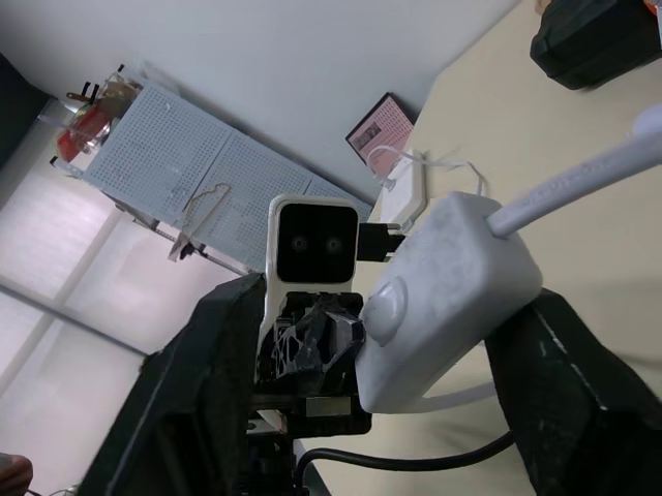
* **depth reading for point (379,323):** 8.8 centimetres.
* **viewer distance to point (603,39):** 33.1 centimetres.
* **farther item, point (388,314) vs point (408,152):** Point (408,152).
